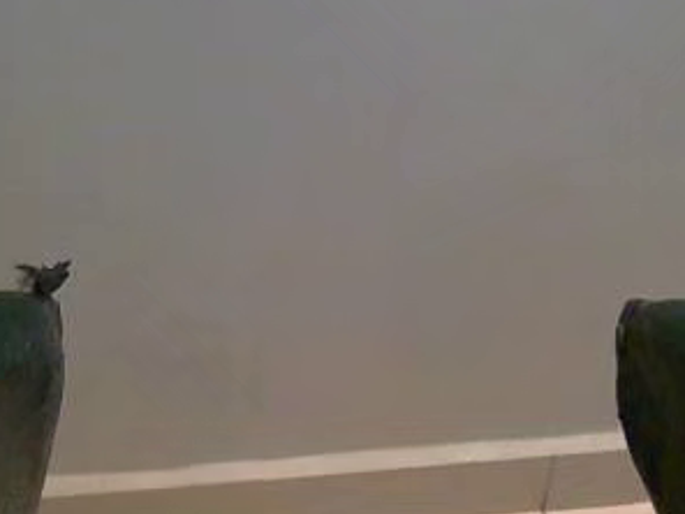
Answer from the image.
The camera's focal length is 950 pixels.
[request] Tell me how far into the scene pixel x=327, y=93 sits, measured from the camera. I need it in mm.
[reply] around 629mm
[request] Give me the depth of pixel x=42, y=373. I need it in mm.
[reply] around 90mm
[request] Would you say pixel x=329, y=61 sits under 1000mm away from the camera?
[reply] yes
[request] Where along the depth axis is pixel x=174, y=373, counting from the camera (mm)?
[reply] around 789mm
